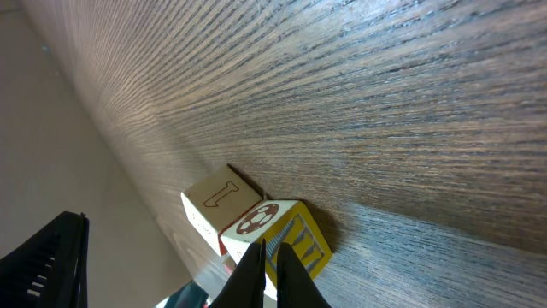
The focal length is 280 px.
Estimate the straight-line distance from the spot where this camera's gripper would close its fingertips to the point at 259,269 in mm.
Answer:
21

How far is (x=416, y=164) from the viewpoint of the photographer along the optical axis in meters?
0.065

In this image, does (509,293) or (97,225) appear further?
(97,225)

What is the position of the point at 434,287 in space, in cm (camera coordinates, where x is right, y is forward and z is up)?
(5.0, 8.3, -4.1)

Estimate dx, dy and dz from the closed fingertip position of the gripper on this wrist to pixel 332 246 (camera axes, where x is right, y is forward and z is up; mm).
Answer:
(25, 18, -3)

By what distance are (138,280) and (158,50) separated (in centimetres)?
62.9

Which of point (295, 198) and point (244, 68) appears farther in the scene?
point (295, 198)

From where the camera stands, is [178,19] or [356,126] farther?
[178,19]

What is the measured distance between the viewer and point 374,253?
9.4 cm

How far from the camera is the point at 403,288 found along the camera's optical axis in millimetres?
94

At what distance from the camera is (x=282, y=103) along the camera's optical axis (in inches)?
3.35

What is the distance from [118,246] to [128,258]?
0.036 m

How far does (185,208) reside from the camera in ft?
0.479

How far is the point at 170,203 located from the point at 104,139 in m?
0.290

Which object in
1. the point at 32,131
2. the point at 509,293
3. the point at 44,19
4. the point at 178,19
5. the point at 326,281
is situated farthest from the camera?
the point at 32,131

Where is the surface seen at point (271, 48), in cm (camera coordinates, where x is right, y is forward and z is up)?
(0.0, 7.6, 2.9)

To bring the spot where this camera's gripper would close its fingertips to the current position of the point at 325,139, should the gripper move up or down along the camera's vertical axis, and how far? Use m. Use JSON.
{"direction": "up", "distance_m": 0.039}

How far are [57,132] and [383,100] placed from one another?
0.649 m

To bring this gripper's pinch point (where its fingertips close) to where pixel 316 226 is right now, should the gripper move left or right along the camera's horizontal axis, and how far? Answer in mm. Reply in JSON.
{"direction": "right", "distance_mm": 19}

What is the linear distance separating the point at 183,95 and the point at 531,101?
13.0 cm

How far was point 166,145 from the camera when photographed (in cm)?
21.4

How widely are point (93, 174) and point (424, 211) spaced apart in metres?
0.643

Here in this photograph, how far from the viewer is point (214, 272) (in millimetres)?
385

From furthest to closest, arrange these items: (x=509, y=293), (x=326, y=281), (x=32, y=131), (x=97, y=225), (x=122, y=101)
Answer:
(x=97, y=225)
(x=32, y=131)
(x=122, y=101)
(x=326, y=281)
(x=509, y=293)

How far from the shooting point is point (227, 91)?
10.4cm

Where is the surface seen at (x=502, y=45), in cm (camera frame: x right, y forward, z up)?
(3.6, 4.3, 1.7)

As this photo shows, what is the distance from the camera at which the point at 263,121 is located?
0.318ft
